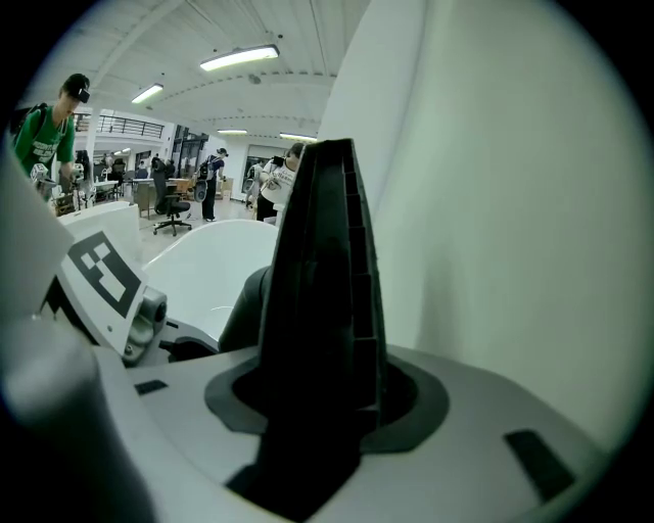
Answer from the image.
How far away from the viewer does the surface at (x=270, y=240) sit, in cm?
102.6 centimetres

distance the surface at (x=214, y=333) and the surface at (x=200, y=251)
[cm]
48.4 centimetres

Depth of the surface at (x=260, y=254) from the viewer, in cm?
99.2 centimetres

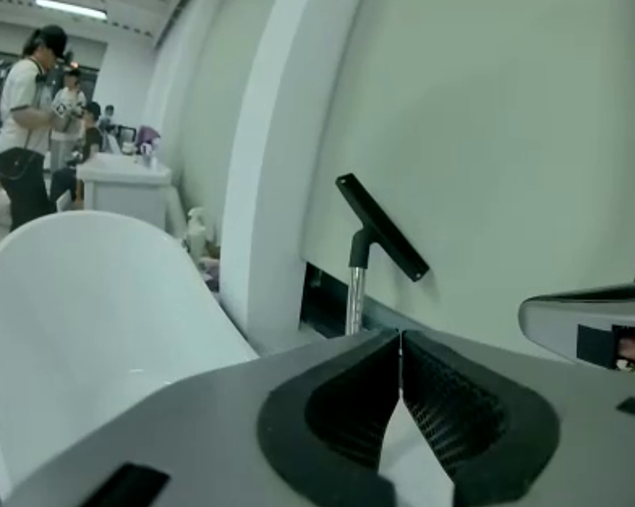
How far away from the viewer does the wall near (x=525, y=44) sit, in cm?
24.1 centimetres

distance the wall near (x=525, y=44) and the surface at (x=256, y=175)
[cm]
68.1 centimetres

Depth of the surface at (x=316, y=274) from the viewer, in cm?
112.0 centimetres

